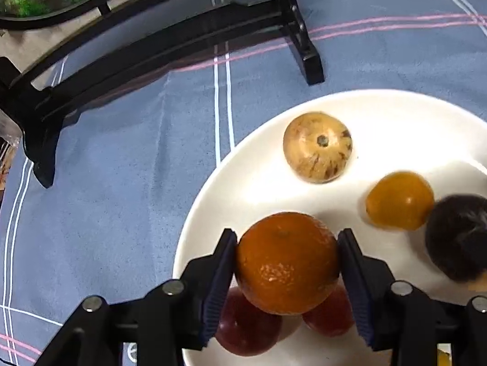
After a horizontal flip of the image, would the orange fruit at (x=400, y=200) sit on the left side of the orange tangerine at (x=288, y=262)? -> yes
Reading the image line by line, starting at the top like a page of text, which of the tan round fruit at (x=317, y=154) or the orange tangerine at (x=288, y=262) comes later? -> the orange tangerine
If air were blown at the blue striped cloth at (x=423, y=24) from the outside inward toward the photo's middle, which way would the blue striped cloth at (x=423, y=24) be pushed, right or left? -> left
Which side of centre would the white plate at (x=400, y=111) appear on in a copy of this photo wrongly mirrored left-to-right twice, left or right? -> right
